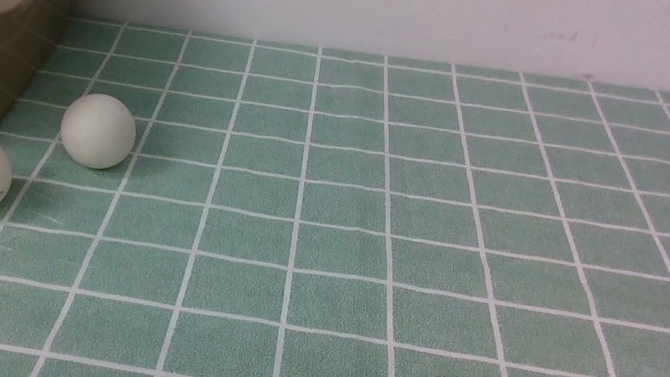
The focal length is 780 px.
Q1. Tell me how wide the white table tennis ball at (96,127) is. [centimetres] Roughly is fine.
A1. That'd be about 4 cm.

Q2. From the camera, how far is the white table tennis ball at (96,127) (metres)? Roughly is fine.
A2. That's 0.41 m.

